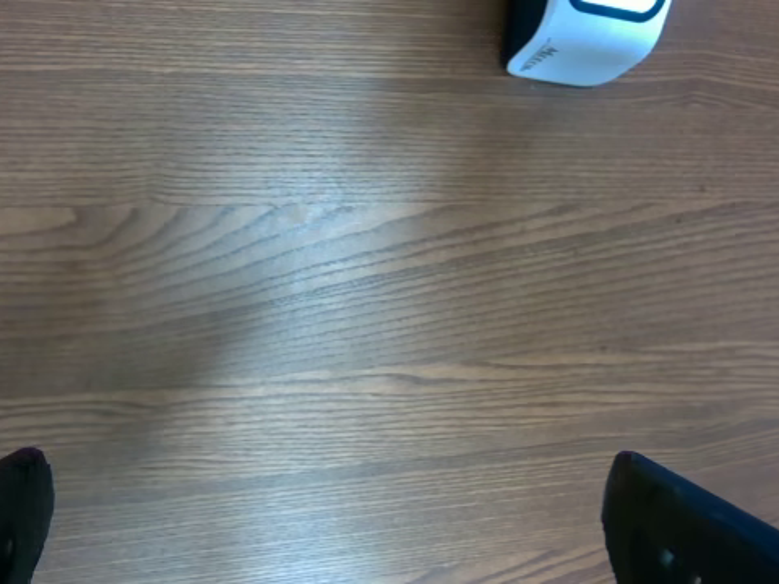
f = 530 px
> What lateral correction lines the TCP up with the white scanner near (x=576, y=41)?
16.9 centimetres to the right.
> If we only count the gripper's forward direction, how far is the white scanner near (x=576, y=41) from the fingertips?
31.4 centimetres.
> End effector frame, image vertical: up or down toward the white scanner near (x=576, y=41)?
Up.
